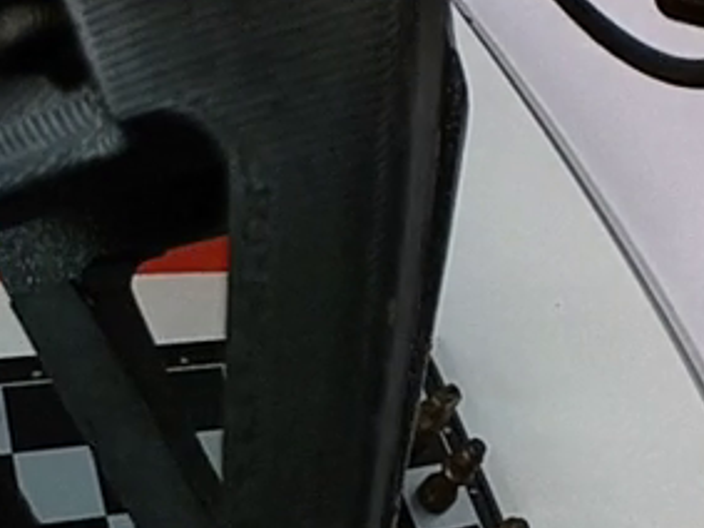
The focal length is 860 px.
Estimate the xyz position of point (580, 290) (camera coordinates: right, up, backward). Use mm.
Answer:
(145, -14, -529)

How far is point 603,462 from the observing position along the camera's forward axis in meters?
0.441

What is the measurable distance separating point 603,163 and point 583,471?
29.8cm

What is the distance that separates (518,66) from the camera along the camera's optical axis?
733mm

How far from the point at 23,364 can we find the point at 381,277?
0.319 meters

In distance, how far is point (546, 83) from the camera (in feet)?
2.306

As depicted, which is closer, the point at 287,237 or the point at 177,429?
the point at 287,237

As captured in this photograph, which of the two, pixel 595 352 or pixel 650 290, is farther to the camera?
pixel 650 290

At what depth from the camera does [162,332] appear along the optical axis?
39.1 centimetres

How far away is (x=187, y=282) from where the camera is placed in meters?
0.418

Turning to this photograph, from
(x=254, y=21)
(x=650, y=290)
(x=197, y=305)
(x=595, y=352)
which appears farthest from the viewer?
(x=650, y=290)

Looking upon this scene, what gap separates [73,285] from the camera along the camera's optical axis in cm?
10.5

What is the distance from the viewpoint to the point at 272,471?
0.176ft

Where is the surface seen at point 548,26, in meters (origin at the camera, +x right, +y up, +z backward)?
(0.169, 0.201, -0.699)

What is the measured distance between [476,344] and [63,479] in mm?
240

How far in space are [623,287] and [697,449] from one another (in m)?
0.120

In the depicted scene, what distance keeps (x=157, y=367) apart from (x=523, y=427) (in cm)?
35.1

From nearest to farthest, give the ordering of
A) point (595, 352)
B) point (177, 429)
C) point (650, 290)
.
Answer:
point (177, 429)
point (595, 352)
point (650, 290)

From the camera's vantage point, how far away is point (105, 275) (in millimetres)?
109

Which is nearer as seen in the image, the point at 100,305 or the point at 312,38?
the point at 312,38

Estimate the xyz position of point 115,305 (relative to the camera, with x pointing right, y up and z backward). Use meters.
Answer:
(-0.031, -0.005, -0.111)

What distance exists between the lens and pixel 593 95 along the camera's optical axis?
0.656 meters

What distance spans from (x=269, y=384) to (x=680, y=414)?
0.492 meters
